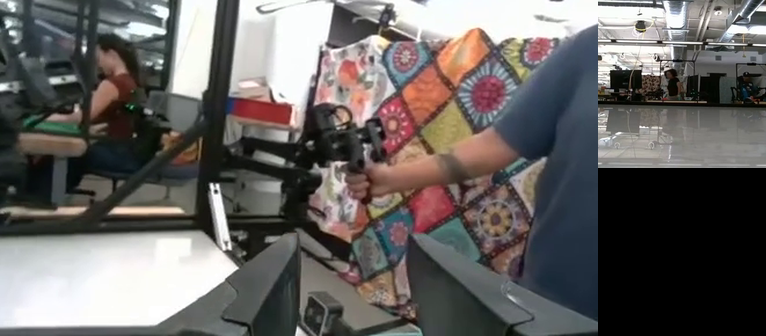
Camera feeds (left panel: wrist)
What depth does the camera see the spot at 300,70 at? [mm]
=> Close to 4264 mm.
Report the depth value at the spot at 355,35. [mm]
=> 4456 mm from the camera.
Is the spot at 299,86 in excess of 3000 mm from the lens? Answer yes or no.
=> Yes.
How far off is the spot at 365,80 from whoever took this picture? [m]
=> Depth: 3.05 m.
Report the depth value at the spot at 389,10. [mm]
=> 4439 mm.
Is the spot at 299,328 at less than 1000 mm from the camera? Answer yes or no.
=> Yes.
